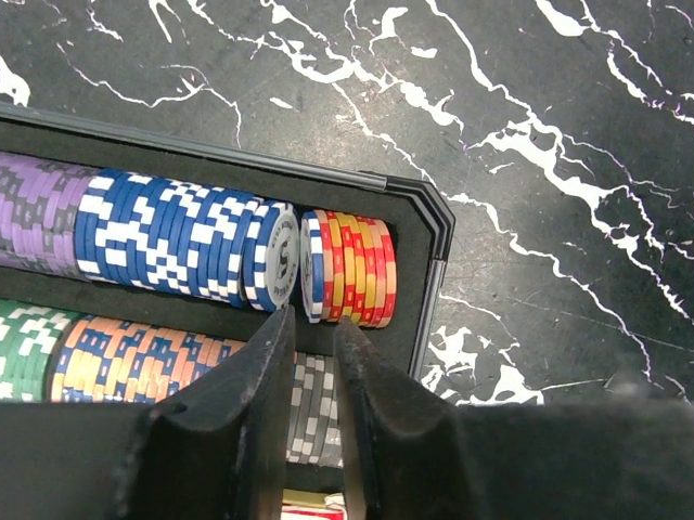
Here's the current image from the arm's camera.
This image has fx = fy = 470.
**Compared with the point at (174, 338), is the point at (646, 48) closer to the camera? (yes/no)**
no

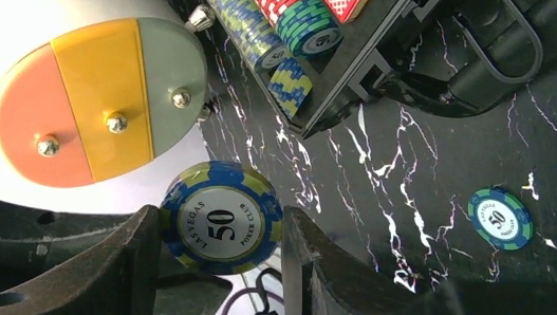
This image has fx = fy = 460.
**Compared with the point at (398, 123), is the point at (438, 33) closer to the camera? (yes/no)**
yes

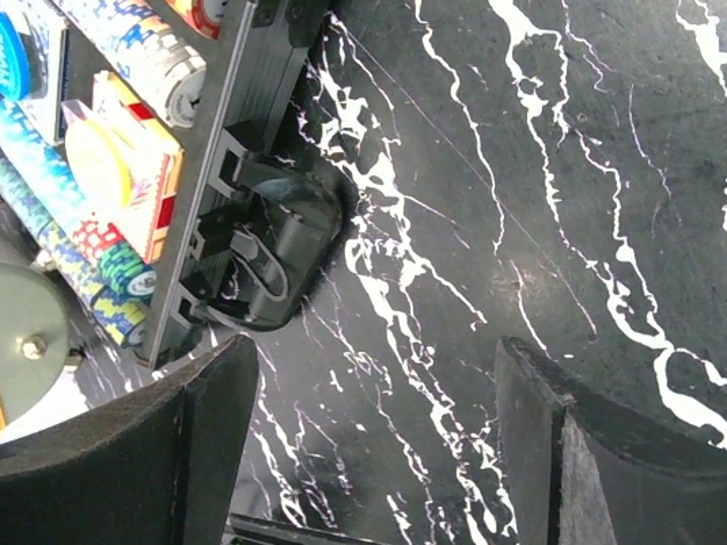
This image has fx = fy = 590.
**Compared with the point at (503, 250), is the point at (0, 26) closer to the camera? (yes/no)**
no

